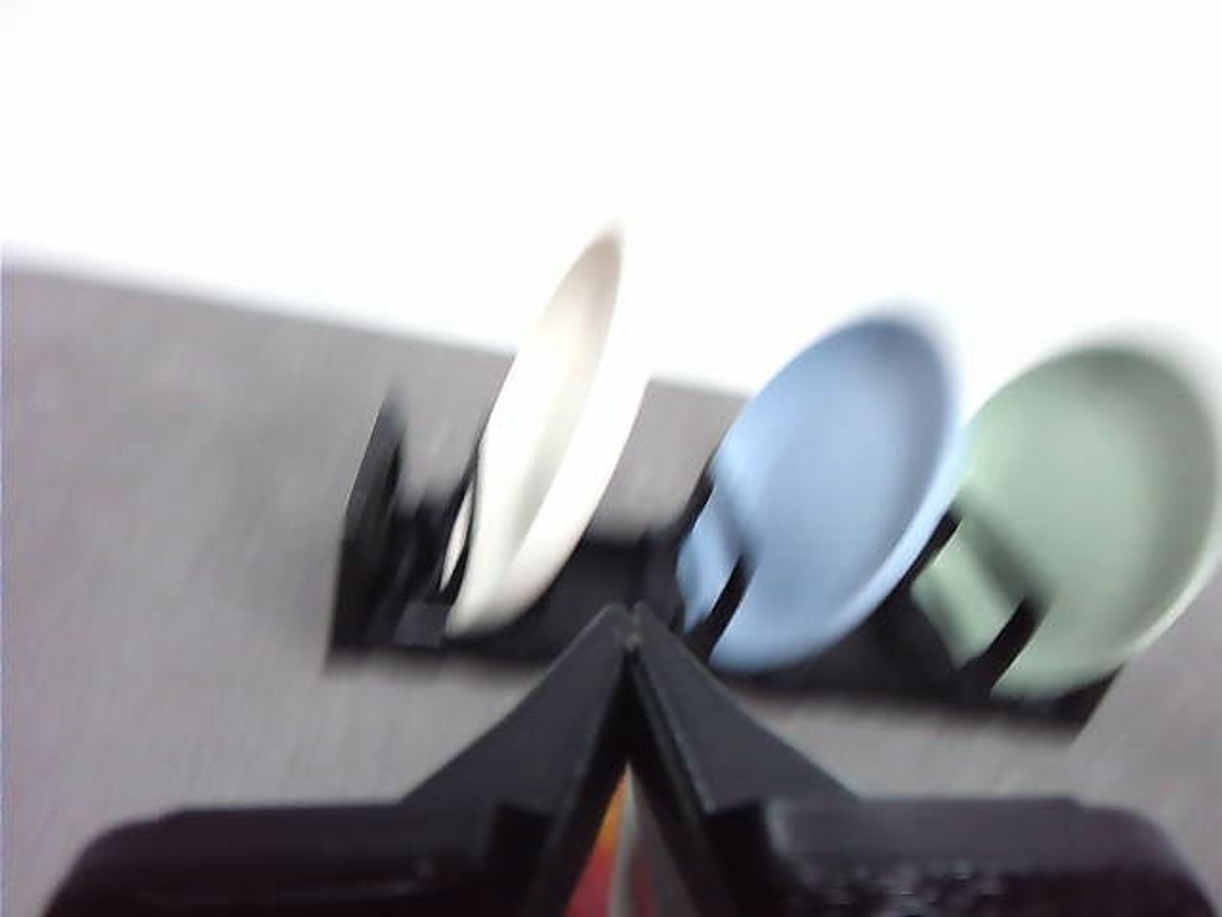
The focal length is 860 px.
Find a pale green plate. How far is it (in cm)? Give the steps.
Pixel: (1093, 453)
Endpoints: (1020, 696), (1141, 352)
Apparent size = √((1141 - 1020)² + (696 - 352)²) = 365 px
True size ≈ 20.1 cm
Depth = focal length · true size / apparent size = 860 · 20.1 / 365 = 47.4 cm
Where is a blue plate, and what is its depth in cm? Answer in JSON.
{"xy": [833, 469], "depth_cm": 47.4}
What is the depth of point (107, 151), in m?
0.657
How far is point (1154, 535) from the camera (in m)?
0.434
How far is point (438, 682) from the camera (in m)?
0.395
